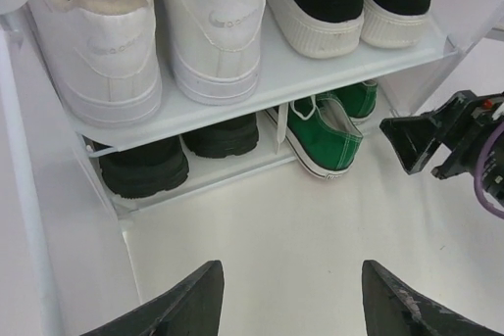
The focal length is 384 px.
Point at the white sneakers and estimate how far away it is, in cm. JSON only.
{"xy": [133, 43], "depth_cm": 22.6}
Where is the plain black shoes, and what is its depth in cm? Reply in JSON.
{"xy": [143, 165], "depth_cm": 37.7}
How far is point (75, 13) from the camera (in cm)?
20.6
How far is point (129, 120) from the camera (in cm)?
27.4
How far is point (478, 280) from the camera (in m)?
0.51
